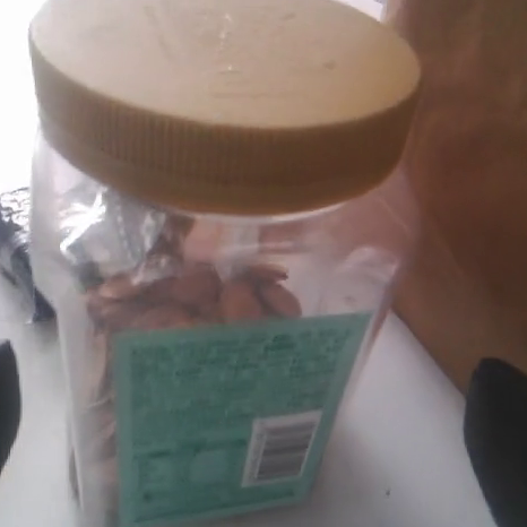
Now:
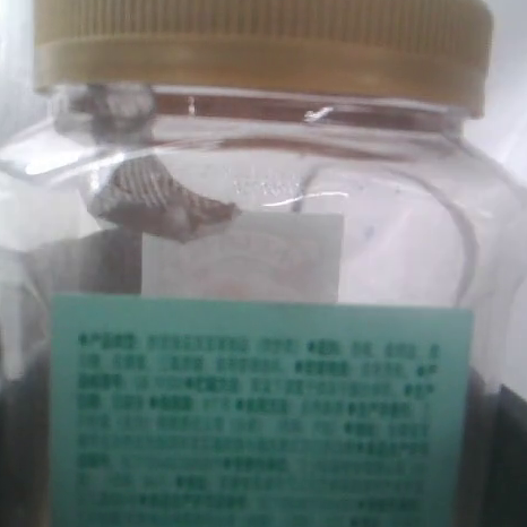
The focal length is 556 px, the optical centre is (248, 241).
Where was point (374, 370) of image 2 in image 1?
moved
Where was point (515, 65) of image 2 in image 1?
out of view
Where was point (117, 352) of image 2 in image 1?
moved
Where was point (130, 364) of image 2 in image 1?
moved
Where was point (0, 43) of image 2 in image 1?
out of view
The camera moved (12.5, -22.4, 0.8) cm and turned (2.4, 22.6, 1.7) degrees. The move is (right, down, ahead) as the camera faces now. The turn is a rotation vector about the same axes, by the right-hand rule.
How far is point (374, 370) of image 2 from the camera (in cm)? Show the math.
Same point in image 1: it moved, so can't triangulate
Estimated depth ≈ 6.1 cm
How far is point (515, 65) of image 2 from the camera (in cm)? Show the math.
Same point in image 1: out of view, so can't triangulate
Estimated depth ≈ 44.4 cm
